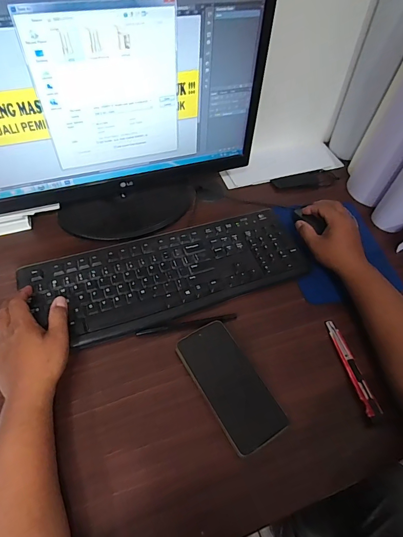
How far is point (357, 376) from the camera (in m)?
0.461
